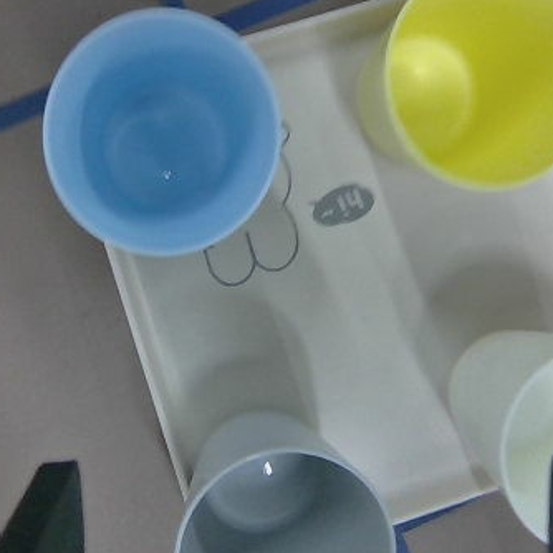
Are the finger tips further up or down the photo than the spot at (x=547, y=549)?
up
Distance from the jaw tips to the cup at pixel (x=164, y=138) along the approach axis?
16.7 cm
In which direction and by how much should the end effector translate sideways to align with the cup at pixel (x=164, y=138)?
5.0 cm left
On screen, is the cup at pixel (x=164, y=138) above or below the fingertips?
above
